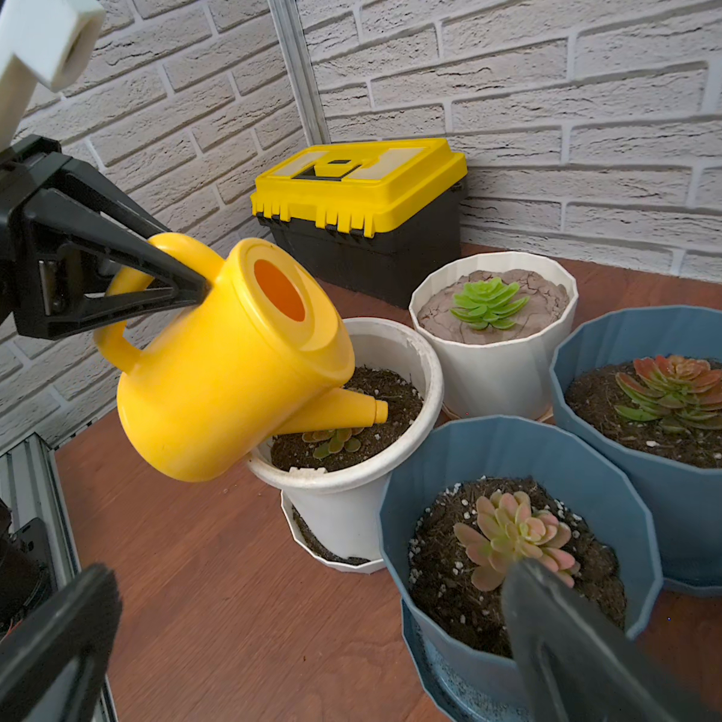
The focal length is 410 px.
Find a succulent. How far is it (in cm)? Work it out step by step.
Position in the image: (520, 532)
Edge pixels: (461, 543), (570, 537)
Size in pixels = sqrt((570 - 461)^2 + (543 - 537)^2) = 109 px
True size: about 6.1 cm
Distance = focal length * true size / size in pixels = 410 * 6.1 / 109 = 22.9 cm
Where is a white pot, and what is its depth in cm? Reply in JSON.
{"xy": [496, 377], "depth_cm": 34.6}
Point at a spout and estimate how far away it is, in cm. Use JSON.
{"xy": [340, 410], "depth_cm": 29.1}
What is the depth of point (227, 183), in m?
0.79
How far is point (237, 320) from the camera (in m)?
0.21
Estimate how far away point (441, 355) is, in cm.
35.6
